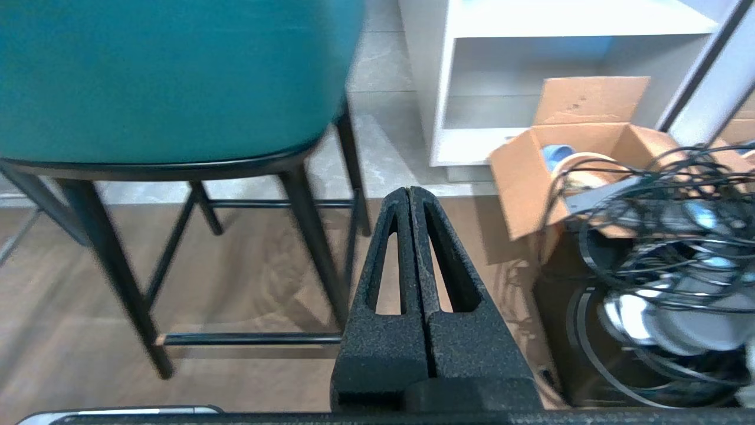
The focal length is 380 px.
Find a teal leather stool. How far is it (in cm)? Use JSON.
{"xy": [166, 90], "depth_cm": 27.8}
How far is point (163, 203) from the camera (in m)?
1.09
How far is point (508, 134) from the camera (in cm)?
109.8
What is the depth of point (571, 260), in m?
0.70
